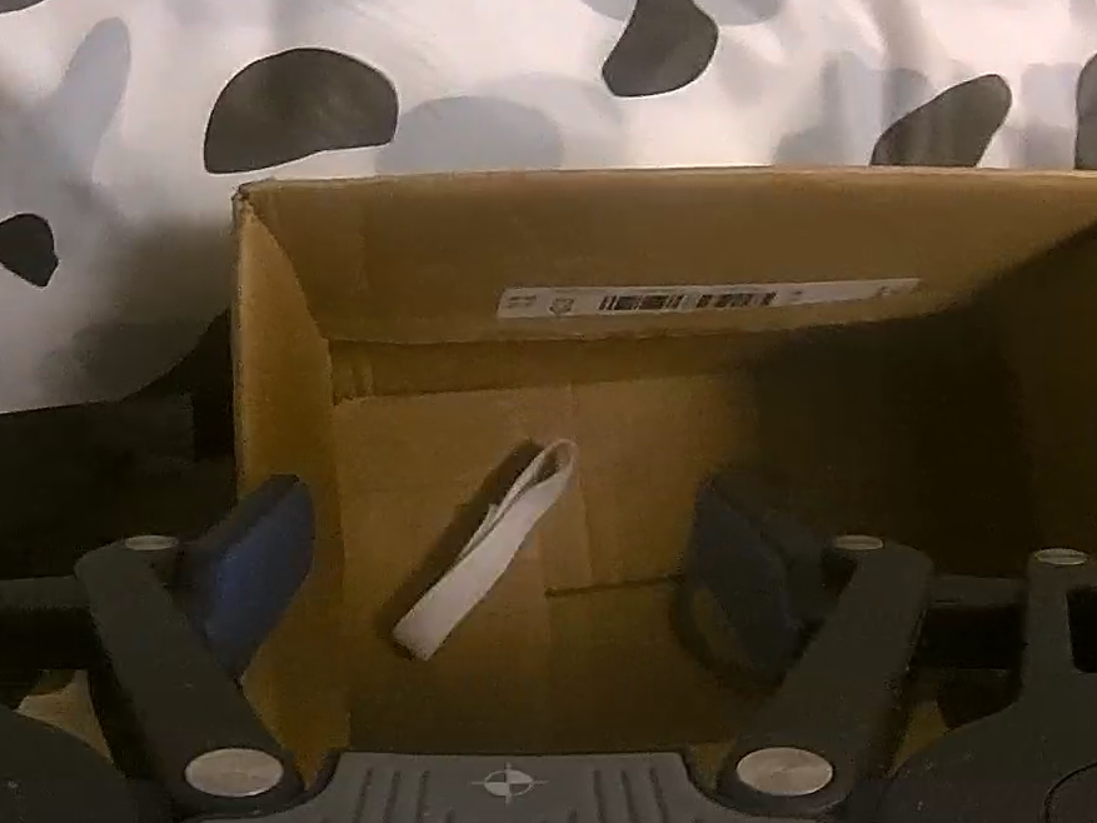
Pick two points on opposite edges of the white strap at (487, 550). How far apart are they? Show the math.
Real size: about 9.8 cm
Opposite edges: (407, 653), (573, 442)
Apparent size = sqrt((573 - 407)^2 + (653 - 442)^2) = 268 px
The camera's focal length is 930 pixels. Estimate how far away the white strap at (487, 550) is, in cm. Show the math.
Depth = focal length * real size / apparent size = 930 * 9.8 / 268 = 34.0 cm
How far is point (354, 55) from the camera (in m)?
0.24
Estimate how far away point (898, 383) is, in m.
0.35
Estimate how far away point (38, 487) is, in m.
0.28
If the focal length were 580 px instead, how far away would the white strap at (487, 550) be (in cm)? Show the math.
Depth = focal length * real size / apparent size = 580 * 9.8 / 268 = 21.2 cm
